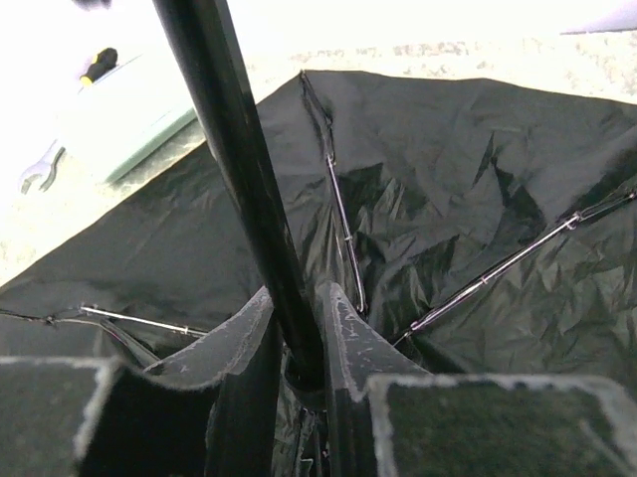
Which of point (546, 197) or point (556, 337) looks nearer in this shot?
point (556, 337)

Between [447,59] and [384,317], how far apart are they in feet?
1.063

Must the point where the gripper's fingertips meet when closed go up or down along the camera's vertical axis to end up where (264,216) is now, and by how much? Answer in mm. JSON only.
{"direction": "up", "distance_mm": 23}

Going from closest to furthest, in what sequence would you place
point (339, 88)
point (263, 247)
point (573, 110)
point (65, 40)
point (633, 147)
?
point (263, 247) → point (633, 147) → point (573, 110) → point (339, 88) → point (65, 40)

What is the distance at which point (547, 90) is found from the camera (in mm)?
433

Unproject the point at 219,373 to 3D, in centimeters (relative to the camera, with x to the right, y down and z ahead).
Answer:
(-1.7, 2.3, 7.2)

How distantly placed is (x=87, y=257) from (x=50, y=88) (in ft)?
0.862

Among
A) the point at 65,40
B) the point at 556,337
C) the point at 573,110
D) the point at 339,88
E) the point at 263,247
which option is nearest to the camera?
the point at 263,247

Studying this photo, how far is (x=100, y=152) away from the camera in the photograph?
50.0 centimetres

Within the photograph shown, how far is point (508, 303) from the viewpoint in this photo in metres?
0.332

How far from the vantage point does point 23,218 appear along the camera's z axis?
19.46 inches

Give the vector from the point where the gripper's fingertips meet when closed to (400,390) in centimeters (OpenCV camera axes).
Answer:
(1.1, -0.7, -11.6)

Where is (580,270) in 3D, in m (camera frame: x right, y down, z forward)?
(0.206, 0.025, 0.333)

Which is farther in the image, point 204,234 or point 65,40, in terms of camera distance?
point 65,40

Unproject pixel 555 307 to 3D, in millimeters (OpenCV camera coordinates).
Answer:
(181, 53, 323)

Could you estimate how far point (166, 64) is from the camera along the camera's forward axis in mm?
534

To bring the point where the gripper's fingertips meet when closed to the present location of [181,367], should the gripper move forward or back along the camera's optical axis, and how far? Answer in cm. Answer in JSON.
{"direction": "back", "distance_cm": 7.4}

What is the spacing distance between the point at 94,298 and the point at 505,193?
401 millimetres

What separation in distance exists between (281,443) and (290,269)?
0.838 feet

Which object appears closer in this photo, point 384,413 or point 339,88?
point 384,413

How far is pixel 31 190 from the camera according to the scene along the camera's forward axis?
0.516 meters

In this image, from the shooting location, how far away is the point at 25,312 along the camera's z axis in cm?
42.5

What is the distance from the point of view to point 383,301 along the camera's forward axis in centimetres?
34.7

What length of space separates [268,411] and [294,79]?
0.477m

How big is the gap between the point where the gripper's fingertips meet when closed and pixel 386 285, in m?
0.215

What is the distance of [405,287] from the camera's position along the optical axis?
349 mm

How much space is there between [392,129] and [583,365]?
275 millimetres
